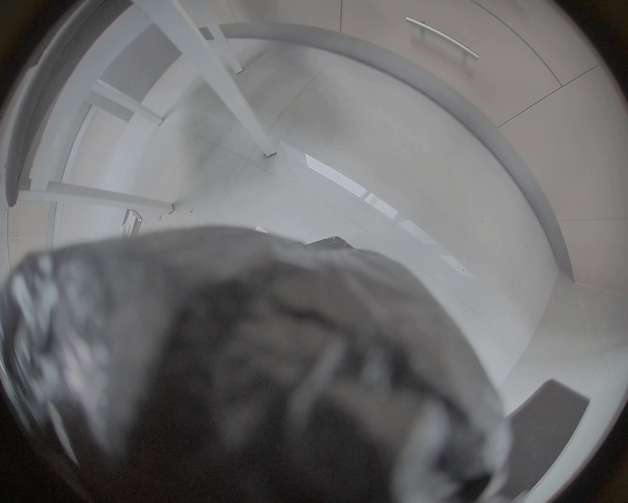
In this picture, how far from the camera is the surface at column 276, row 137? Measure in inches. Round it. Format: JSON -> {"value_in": 14}
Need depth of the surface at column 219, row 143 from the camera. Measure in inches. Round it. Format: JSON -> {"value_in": 15}
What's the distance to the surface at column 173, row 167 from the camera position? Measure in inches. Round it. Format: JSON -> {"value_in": 15}
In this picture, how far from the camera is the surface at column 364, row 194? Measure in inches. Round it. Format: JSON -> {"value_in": 14}
